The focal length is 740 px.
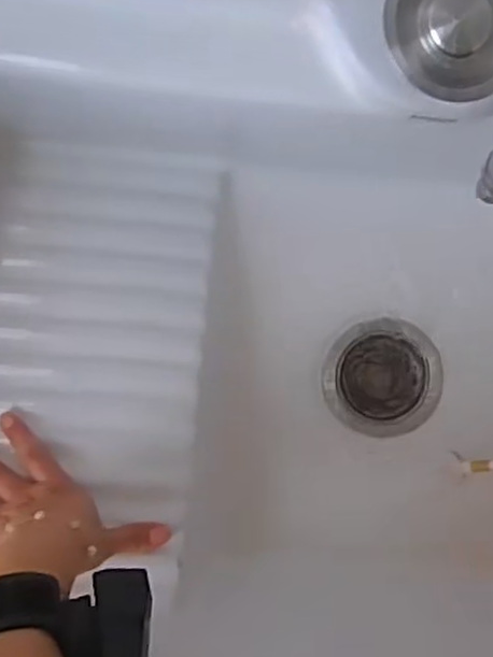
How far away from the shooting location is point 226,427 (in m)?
0.635

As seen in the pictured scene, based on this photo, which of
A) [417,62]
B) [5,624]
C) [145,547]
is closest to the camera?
[5,624]

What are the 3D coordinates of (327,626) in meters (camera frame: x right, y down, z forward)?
(0.069, 0.250, 0.603)

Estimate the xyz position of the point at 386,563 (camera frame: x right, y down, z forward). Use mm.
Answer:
(120, 202, 610)

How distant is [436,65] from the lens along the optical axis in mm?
433

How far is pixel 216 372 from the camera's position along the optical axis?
2.050ft

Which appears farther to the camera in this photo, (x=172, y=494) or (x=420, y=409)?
(x=420, y=409)

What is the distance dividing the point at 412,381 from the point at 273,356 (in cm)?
12.8

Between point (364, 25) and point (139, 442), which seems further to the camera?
point (139, 442)

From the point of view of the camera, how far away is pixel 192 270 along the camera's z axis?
0.624 m

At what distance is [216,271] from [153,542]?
22.3 centimetres

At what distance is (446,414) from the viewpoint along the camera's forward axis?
0.653 meters

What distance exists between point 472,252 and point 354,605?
32.0 cm

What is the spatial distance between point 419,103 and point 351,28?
0.059 metres

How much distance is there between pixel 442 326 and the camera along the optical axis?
2.121 ft

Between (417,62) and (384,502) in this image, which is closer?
(417,62)

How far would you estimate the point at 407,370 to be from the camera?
66.1 cm

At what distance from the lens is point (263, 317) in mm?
666

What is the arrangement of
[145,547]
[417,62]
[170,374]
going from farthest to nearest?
[170,374] > [145,547] > [417,62]

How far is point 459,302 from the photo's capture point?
63.8 centimetres

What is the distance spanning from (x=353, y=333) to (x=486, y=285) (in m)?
0.126

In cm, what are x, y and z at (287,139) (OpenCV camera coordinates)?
(3.9, -15.9, 63.7)

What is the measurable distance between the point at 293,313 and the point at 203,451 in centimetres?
15.1
